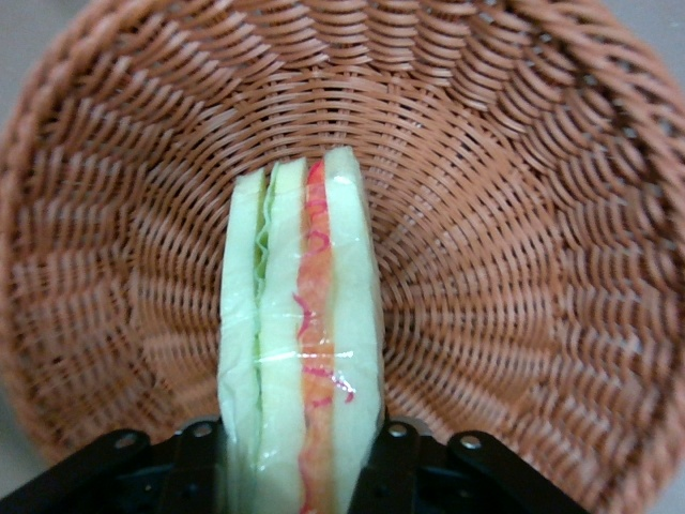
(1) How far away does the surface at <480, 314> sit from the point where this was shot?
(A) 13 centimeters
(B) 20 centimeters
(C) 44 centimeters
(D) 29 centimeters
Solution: B
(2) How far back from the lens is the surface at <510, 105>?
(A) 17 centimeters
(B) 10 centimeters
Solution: A
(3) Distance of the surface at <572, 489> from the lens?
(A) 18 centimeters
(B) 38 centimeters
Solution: A
